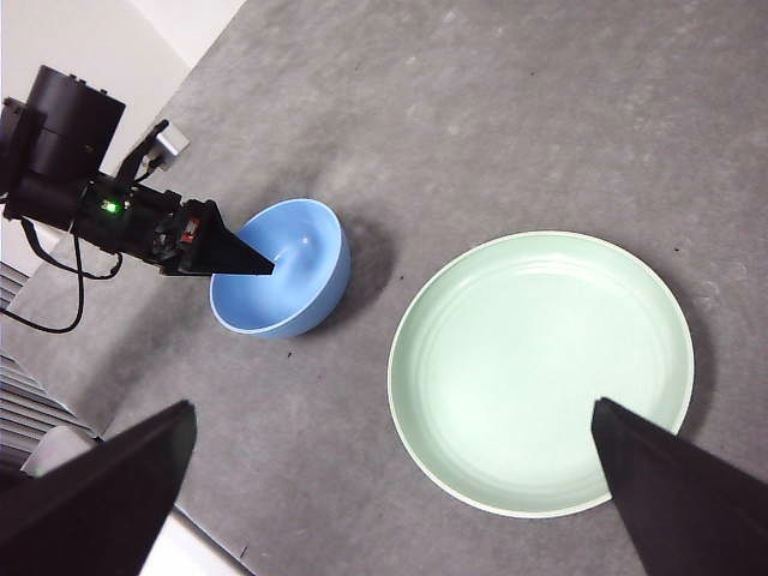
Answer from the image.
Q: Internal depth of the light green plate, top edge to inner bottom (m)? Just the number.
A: 0.020
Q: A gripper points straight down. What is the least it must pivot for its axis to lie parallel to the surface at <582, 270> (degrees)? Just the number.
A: 55
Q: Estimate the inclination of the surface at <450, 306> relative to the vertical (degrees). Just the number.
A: 75
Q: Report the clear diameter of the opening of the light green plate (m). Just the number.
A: 0.187
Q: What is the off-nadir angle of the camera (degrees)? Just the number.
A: 40
